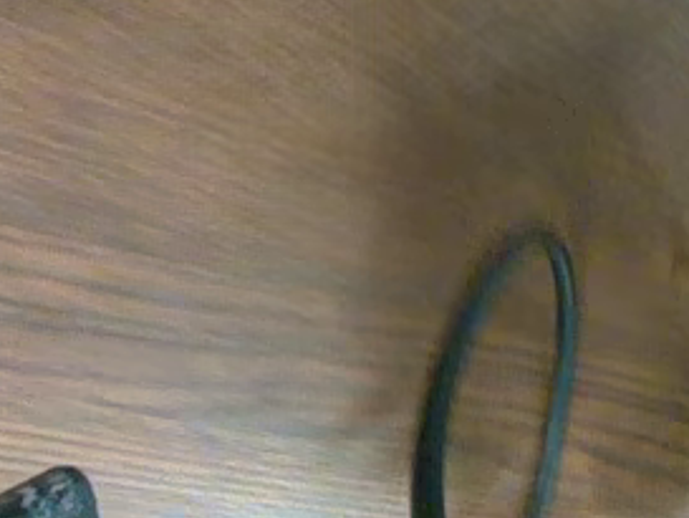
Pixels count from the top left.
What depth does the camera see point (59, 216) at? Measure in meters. The camera is 0.192 meters from point (59, 216).
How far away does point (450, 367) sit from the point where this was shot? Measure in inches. That's 9.4 inches.
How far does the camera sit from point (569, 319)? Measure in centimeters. It's roughly 25.2 centimeters from the lens.
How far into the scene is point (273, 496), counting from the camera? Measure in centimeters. Roughly 22.3 centimeters from the viewpoint.
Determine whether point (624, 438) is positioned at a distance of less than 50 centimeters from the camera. Yes
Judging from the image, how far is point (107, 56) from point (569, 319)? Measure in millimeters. They're about 150 millimeters apart.
